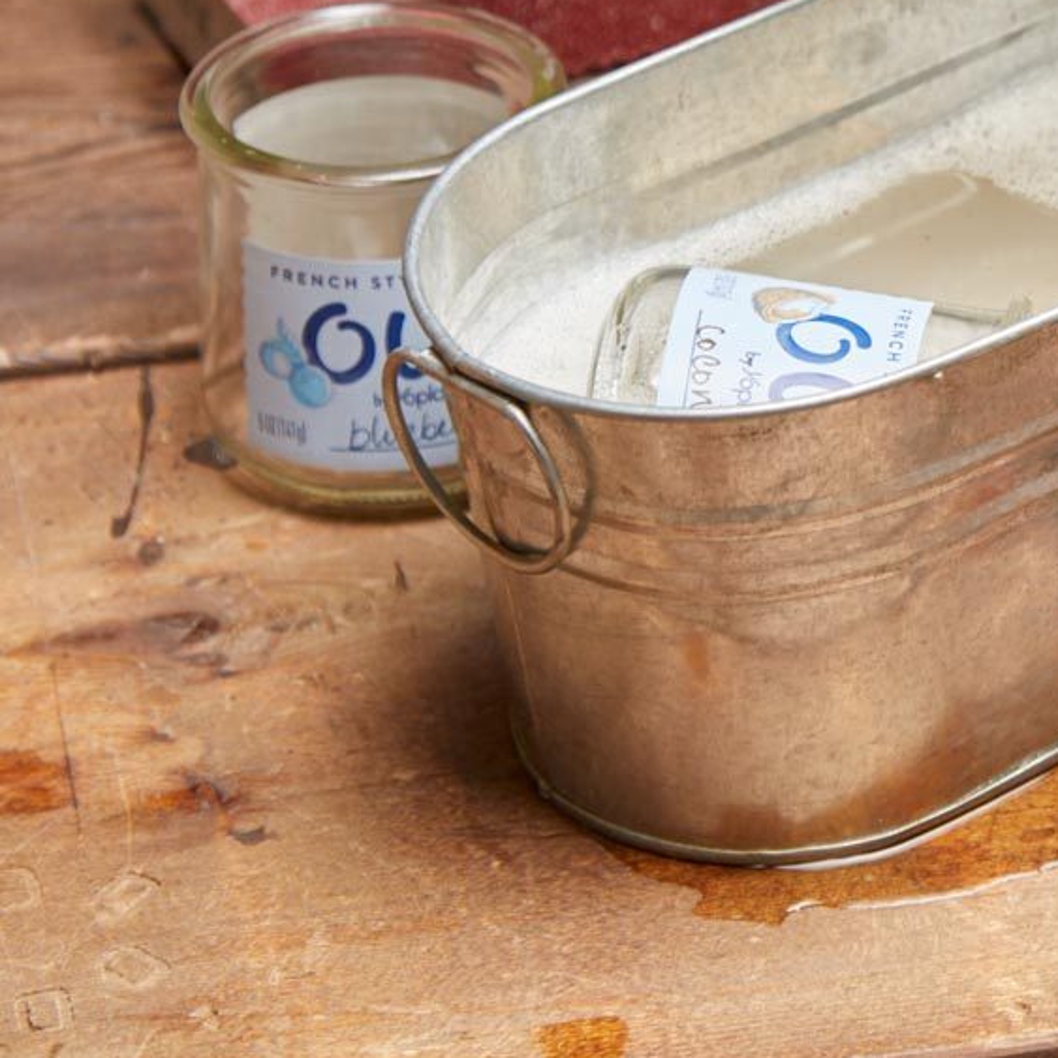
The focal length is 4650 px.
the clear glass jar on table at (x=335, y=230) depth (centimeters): 88.7
